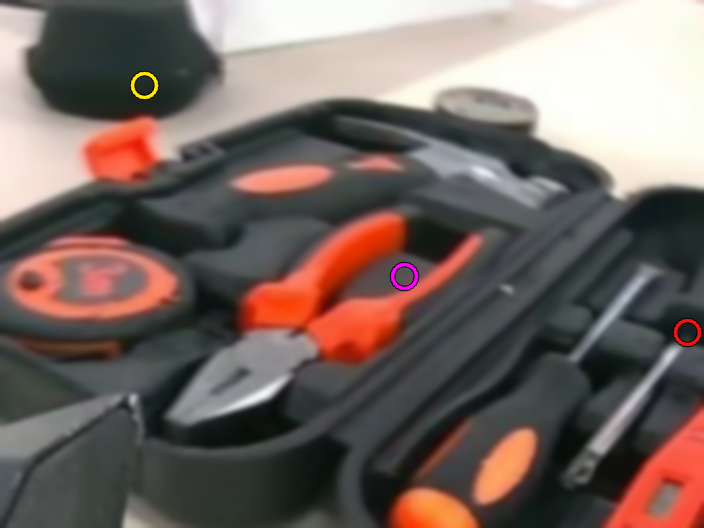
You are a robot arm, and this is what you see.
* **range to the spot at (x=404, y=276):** 32.3 cm.
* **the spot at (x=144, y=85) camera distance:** 50.0 cm.
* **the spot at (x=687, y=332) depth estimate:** 30.5 cm.
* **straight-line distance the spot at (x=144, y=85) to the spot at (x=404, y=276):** 22.9 cm.
